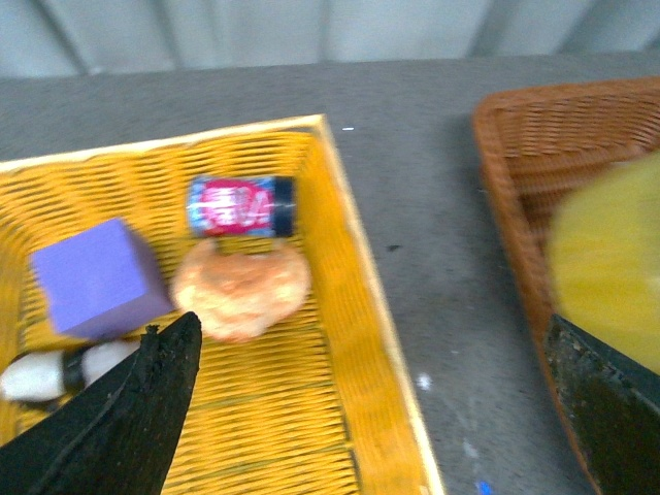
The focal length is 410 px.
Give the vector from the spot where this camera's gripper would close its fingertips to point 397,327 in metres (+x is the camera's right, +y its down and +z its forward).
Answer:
(0.044, 0.040, 0.228)

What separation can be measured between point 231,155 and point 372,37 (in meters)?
0.203

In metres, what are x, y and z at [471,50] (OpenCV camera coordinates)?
(0.155, -0.223, 0.446)

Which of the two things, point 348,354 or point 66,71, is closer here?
point 348,354

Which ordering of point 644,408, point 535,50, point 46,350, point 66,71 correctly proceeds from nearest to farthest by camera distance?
point 644,408, point 46,350, point 66,71, point 535,50

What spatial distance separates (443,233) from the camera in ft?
1.194

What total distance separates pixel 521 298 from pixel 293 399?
0.207m

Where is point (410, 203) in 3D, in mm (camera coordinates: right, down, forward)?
(73, -45, 372)

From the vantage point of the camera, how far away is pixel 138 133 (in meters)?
0.372

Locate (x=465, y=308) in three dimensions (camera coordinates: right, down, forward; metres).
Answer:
(0.113, 0.045, 0.340)

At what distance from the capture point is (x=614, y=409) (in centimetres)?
7.8

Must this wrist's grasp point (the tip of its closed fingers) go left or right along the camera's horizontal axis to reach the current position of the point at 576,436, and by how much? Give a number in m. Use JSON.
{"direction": "right", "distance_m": 0.044}

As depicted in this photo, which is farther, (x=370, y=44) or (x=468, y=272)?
(x=370, y=44)

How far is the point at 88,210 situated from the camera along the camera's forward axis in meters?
0.322

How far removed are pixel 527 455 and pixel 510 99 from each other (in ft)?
0.928

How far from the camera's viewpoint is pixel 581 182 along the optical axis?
0.383 m

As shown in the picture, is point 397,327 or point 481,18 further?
point 481,18

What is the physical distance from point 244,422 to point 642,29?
1.853 feet

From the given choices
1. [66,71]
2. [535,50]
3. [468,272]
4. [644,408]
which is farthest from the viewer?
[535,50]

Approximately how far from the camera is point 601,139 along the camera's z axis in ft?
1.302

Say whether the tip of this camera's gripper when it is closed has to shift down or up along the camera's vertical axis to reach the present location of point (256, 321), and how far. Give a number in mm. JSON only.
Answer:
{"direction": "down", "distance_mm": 26}

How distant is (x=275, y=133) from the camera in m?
0.317

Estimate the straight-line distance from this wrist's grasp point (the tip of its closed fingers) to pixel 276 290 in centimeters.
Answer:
18.3

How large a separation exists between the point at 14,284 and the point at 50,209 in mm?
61

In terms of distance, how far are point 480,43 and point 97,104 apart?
395 millimetres

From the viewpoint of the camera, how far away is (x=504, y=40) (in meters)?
0.449

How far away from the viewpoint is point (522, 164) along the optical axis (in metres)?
0.385
